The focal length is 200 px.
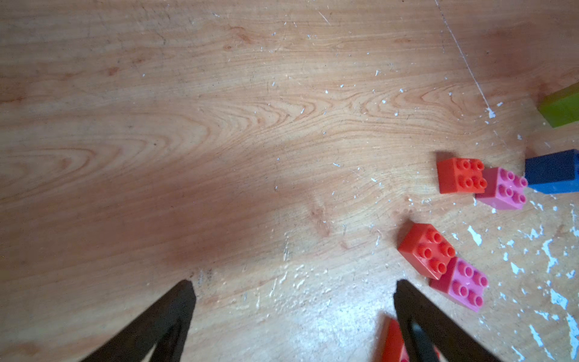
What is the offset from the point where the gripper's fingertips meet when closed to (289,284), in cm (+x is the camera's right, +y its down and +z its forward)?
(-0.2, 3.2, 6.8)

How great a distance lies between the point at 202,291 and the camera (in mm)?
151

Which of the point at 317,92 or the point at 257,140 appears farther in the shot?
the point at 317,92

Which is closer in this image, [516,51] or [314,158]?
[314,158]

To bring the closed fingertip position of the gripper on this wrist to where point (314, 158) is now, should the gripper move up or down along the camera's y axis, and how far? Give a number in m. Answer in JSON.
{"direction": "up", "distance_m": 0.065}

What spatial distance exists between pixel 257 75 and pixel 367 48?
127mm

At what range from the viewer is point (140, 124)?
165mm

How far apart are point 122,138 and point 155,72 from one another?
2.34 inches

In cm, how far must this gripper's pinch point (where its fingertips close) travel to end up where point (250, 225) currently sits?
8.0

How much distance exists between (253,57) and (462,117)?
0.776 ft

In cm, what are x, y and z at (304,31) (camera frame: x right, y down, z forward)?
(1.3, -14.1, 21.1)

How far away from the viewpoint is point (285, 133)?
0.612ft

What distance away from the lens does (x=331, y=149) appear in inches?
7.56

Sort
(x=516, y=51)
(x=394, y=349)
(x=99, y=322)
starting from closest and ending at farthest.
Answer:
(x=99, y=322) → (x=394, y=349) → (x=516, y=51)

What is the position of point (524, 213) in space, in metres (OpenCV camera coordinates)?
(0.255, 0.039, 0.222)

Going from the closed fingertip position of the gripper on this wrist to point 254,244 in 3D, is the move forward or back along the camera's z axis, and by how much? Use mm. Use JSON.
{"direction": "forward", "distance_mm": 69}

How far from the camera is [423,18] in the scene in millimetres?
247

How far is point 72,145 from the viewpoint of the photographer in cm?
15.3

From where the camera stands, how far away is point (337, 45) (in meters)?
0.22

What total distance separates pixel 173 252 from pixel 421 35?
0.33 m

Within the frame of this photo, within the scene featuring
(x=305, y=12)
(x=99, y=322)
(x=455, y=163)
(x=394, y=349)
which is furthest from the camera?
(x=305, y=12)

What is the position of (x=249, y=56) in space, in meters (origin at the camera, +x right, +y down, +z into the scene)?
(-0.041, -0.107, 0.194)

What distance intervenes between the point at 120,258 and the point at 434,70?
0.35 m

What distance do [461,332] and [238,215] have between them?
0.14 meters

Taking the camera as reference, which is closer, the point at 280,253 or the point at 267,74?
the point at 280,253

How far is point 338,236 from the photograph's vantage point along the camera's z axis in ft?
0.58

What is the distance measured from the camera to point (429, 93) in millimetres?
227
